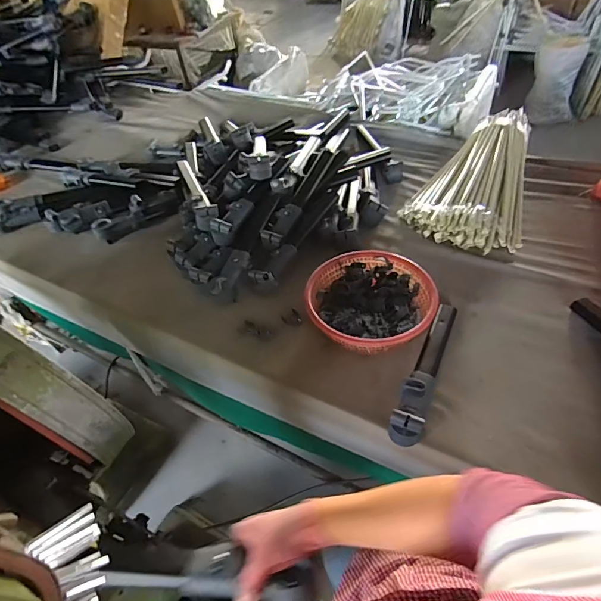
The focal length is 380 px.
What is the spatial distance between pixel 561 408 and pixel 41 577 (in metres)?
0.882

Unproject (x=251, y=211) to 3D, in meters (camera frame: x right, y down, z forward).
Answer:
(-0.141, -0.253, 1.192)

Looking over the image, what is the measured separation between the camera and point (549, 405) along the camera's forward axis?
759 mm

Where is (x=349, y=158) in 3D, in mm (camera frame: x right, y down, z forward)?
(163, -446, 1304)

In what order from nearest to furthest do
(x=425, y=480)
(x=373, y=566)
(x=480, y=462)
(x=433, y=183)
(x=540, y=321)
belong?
(x=425, y=480) < (x=373, y=566) < (x=480, y=462) < (x=540, y=321) < (x=433, y=183)

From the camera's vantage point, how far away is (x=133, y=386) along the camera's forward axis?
5.532ft

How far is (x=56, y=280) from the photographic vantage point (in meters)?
1.289

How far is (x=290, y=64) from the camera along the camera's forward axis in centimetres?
220.7

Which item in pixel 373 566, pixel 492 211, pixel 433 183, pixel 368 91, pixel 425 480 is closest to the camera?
pixel 425 480

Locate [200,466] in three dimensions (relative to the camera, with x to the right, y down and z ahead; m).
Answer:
(-0.410, 0.694, 1.513)

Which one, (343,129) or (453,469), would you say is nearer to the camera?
(453,469)

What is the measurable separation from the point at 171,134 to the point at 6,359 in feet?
4.999

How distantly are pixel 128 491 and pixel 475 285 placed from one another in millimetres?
1411

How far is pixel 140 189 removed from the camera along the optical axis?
1452mm

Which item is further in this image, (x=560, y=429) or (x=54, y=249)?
(x=54, y=249)

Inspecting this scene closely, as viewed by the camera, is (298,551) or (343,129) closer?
(298,551)

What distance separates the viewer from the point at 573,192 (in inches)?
50.54

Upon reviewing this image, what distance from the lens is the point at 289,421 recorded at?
95.4cm

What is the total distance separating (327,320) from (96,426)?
0.544 metres

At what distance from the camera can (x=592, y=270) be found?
3.298 ft

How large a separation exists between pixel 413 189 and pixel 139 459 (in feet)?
4.763

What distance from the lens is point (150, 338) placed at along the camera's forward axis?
3.555 feet

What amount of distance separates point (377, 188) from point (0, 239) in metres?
1.318
